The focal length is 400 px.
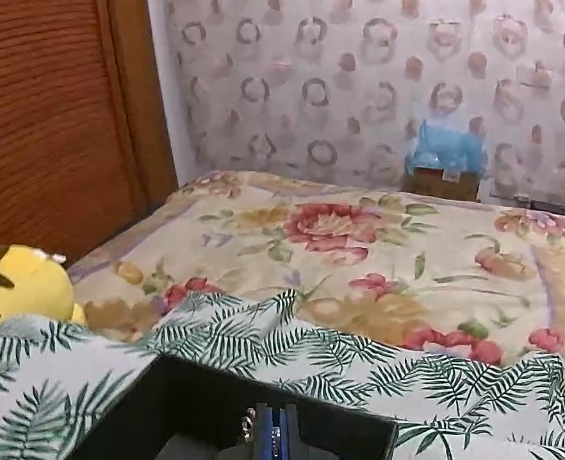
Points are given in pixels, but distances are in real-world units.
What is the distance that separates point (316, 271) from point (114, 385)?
668 mm

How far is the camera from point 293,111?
2022mm

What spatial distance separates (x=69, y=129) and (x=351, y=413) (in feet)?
3.705

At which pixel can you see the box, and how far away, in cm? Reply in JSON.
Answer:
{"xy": [214, 401], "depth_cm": 18.6}

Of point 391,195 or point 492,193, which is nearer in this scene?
point 391,195

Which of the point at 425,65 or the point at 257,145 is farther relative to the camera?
the point at 257,145

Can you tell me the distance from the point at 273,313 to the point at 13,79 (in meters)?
0.879

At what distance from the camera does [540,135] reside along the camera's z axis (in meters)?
1.576

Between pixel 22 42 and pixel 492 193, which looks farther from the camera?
pixel 492 193

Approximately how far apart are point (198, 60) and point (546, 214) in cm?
183.5

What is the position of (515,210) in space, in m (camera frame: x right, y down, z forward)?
(0.738, -0.100, 1.108)

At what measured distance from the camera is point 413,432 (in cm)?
19.1

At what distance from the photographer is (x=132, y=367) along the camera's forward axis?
26.5 cm

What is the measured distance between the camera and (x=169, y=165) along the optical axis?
7.399 feet

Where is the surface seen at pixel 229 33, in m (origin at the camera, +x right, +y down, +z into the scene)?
(-0.272, -1.070, 1.926)

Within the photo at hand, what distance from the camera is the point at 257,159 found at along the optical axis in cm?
220.4

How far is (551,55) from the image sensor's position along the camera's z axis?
1.403 meters

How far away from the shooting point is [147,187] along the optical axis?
4.455 ft
